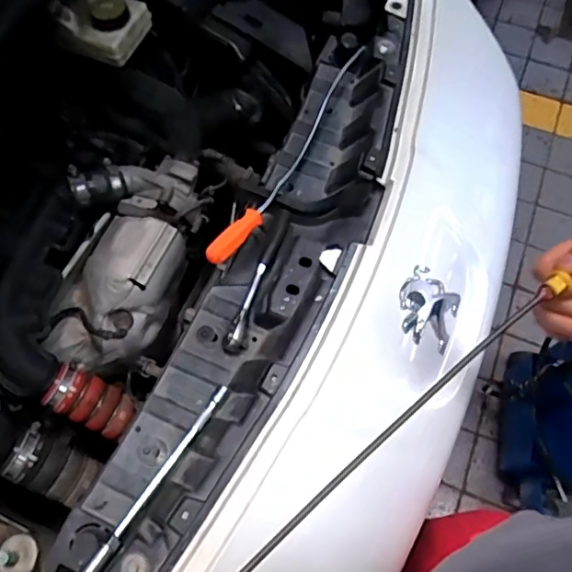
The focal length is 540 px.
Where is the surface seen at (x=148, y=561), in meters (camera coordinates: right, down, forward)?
(-0.132, 0.265, 0.515)

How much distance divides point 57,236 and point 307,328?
1.295 feet

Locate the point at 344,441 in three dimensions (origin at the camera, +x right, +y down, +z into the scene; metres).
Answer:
(0.062, 0.165, 0.567)

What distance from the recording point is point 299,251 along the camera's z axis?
658 mm

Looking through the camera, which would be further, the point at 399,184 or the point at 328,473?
the point at 399,184

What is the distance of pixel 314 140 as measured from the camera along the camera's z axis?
0.774 m

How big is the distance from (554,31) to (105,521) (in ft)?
7.282

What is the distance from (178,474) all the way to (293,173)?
16.72 inches

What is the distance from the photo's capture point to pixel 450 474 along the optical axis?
1360 millimetres

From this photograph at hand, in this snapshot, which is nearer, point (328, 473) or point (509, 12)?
point (328, 473)

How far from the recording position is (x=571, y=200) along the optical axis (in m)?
1.701

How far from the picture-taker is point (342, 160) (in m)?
0.754

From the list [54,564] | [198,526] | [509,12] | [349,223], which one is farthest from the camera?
[509,12]

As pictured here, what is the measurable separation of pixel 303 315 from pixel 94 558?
1.049 ft

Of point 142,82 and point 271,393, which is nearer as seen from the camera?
point 271,393

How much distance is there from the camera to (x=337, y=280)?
596 millimetres

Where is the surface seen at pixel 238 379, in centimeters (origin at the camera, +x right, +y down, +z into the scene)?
(-5.5, 10.8, 61.7)

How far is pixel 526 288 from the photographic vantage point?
5.257ft

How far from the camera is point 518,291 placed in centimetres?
157.1

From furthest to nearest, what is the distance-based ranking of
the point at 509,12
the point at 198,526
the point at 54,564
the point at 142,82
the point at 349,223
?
the point at 509,12
the point at 142,82
the point at 349,223
the point at 54,564
the point at 198,526

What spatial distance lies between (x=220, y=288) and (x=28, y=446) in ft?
1.016

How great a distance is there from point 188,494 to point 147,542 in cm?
6.3

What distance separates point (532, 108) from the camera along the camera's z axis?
181.7 cm
